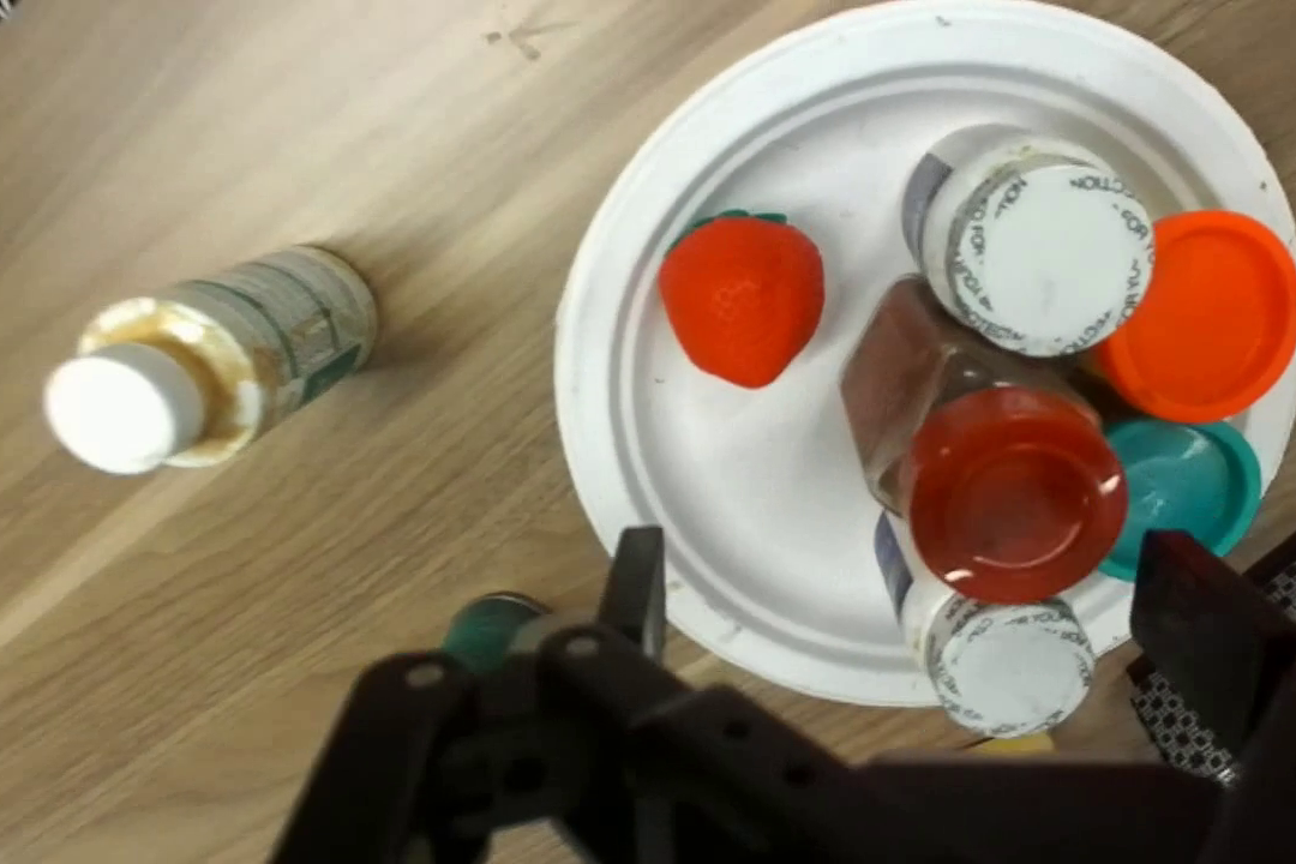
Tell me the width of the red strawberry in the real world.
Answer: 45 mm.
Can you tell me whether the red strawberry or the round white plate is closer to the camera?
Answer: The red strawberry.
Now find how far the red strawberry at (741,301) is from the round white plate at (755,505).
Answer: 89 mm.
